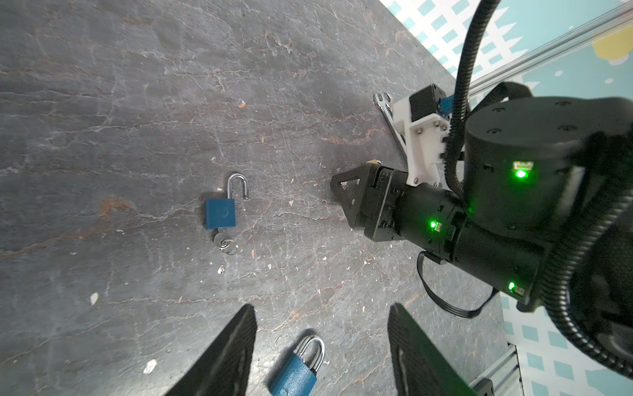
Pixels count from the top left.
1. Move the end effector until it points at the blue padlock at (295, 381) — how far in each direction, sideways and vertical?
Adjust 2.2 centimeters left and 15.3 centimeters down.
2. How far ahead, along the approach direction, is the blue padlock at (295, 381) from the gripper fingers?
4.9 centimeters ahead.
